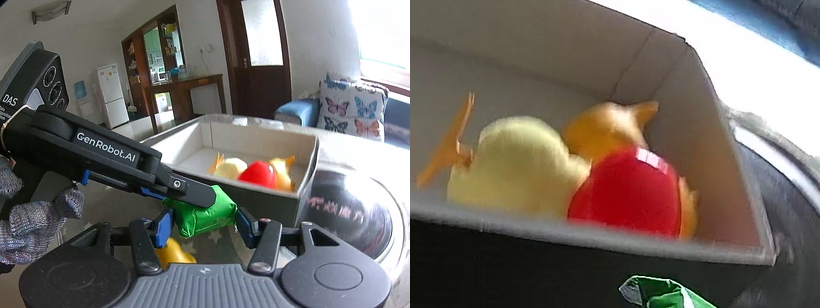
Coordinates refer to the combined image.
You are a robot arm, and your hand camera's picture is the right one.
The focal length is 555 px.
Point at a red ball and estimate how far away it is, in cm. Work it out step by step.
Position in the image: (631, 191)
Opposite edges: (585, 181), (682, 198)
Apparent size = √((682 - 585)² + (198 - 181)²) = 98 px
True size ≈ 4.6 cm
Distance = focal length × true size / apparent size = 555 × 4.6 / 98 = 26.1 cm
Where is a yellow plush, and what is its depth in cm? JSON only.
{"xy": [515, 173], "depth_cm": 23.5}
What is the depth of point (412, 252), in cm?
19.1
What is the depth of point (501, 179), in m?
0.233
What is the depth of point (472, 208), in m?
0.186
